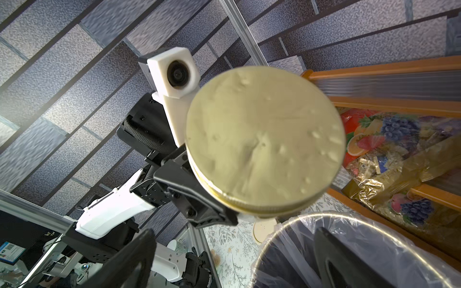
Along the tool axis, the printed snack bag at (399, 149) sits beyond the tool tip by 19.5 centimeters.
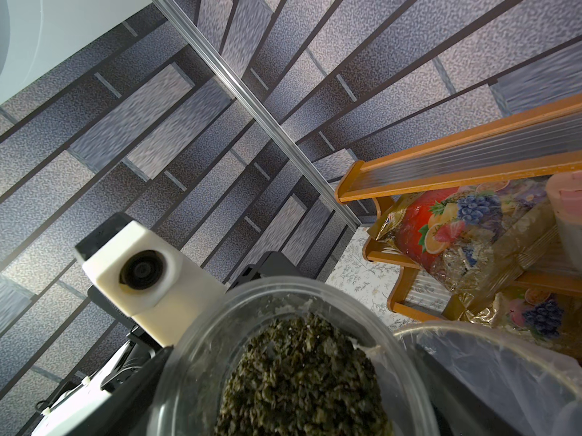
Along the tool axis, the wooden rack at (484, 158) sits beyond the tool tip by 24.6 centimeters.
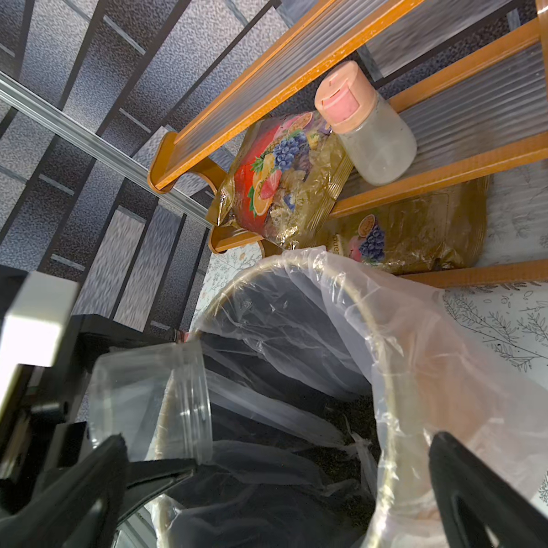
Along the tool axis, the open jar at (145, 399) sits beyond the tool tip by 5.6 centimeters.
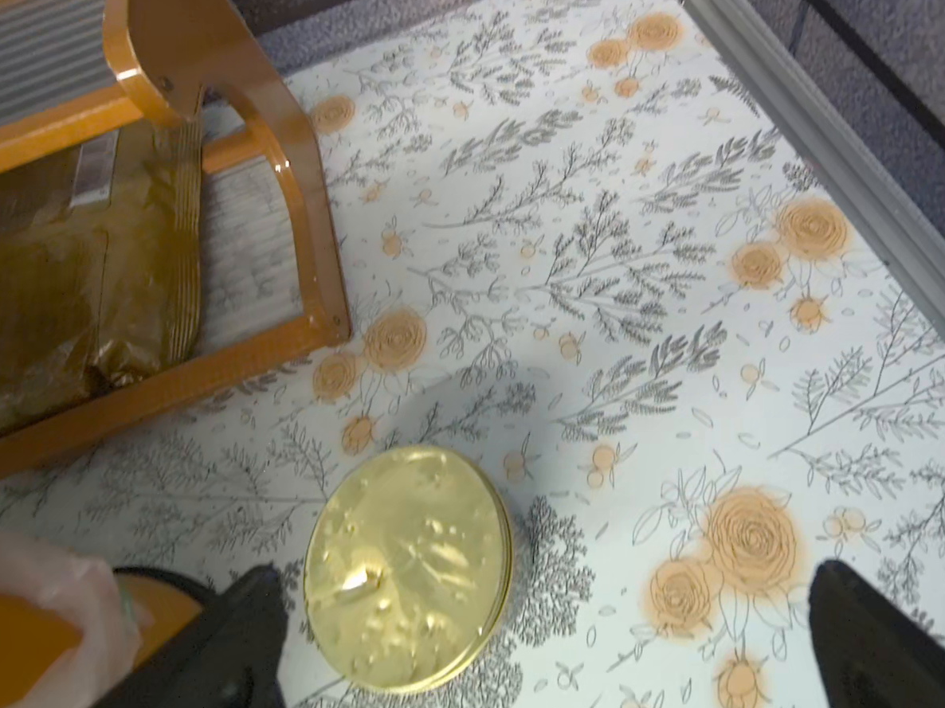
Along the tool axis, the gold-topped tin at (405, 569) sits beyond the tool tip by 7.9 centimeters.
